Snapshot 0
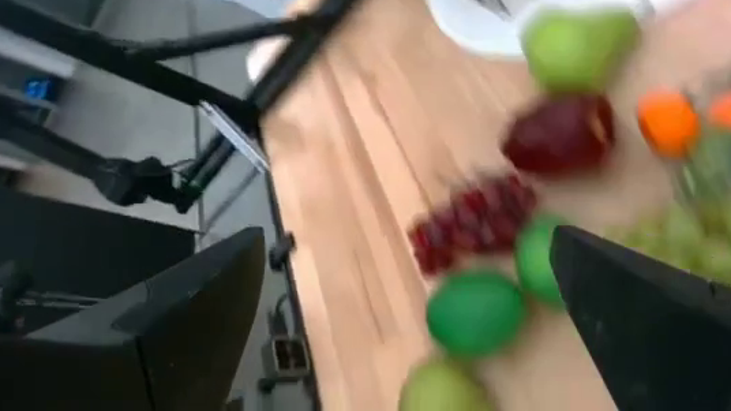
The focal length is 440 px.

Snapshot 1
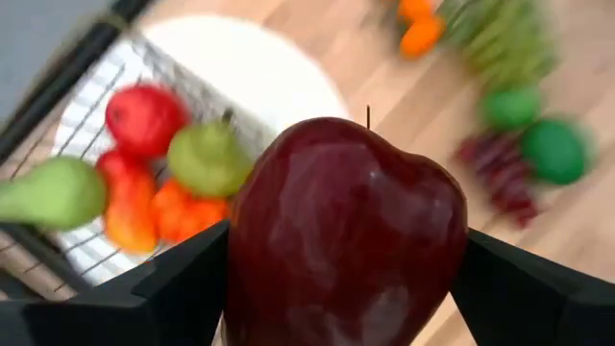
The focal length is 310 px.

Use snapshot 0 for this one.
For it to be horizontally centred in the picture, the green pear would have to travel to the left.
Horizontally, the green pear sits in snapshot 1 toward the left.
